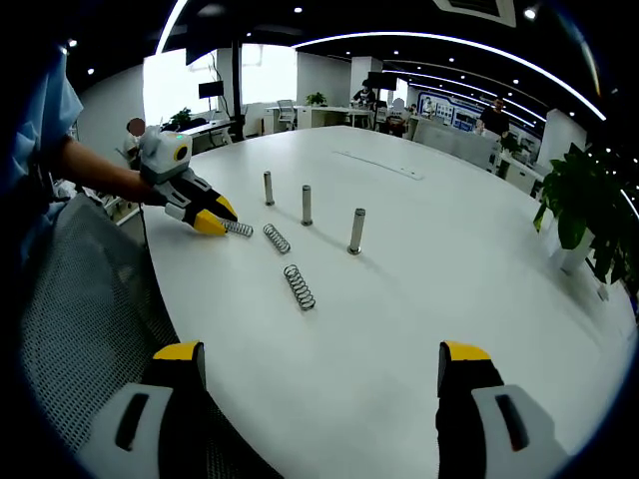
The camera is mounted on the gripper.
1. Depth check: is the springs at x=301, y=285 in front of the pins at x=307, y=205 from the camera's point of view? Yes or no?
yes
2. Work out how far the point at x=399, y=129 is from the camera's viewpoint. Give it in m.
around 3.559 m
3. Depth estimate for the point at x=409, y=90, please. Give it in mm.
around 4847 mm
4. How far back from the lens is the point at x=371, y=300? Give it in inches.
around 8.0 in
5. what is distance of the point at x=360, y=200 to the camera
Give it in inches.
around 14.5 in
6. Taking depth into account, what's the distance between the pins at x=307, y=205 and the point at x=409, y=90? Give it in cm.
around 721.5 cm
